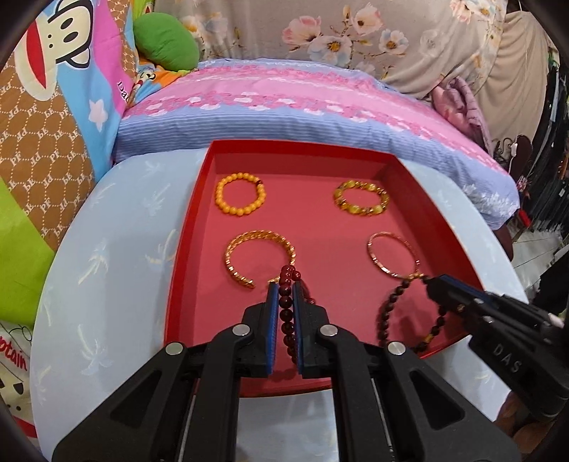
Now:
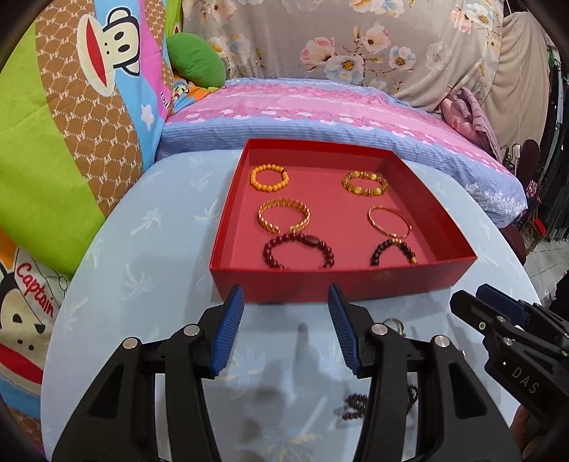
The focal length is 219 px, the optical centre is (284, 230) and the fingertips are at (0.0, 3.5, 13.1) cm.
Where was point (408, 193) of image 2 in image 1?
[411, 208]
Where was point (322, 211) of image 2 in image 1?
[309, 242]
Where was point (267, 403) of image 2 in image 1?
out of view
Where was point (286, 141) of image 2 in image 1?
[261, 143]
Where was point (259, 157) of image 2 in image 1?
[227, 164]
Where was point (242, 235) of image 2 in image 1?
[205, 290]
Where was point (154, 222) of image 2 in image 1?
[102, 265]
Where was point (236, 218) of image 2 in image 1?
[196, 262]
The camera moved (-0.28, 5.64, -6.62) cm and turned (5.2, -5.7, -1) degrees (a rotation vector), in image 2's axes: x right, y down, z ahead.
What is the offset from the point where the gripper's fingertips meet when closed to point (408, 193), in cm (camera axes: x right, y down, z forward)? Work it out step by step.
Match in image 1: (411, 208)
Lens distortion: too large to triangulate
Estimated depth ≈ 27.9 cm
Right of the camera ≈ 17.9 cm
Down from the camera ≈ -5.5 cm
From the fingertips = (right, down, depth) - fingertips = (17.9, -5.5, 27.9) - (0.0, 3.5, 13.1) = (17.9, -9.0, 14.8) cm
Between the fingers? no
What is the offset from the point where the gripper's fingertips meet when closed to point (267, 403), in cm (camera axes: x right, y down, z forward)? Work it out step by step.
Match in image 1: out of view, so can't triangulate
Estimated depth ≈ 11.7 cm
Right of the camera ≈ -1.2 cm
Down from the camera ≈ 12.0 cm
From the fingertips = (right, down, depth) - fingertips = (-1.2, 12.0, 11.7) - (0.0, 3.5, 13.1) = (-1.2, 8.5, -1.4) cm
Between the fingers? no
